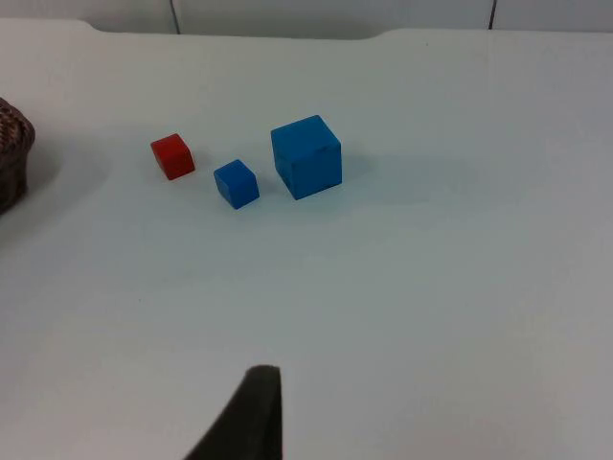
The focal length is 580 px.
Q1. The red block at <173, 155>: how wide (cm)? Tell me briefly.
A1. 3.2 centimetres, roughly.

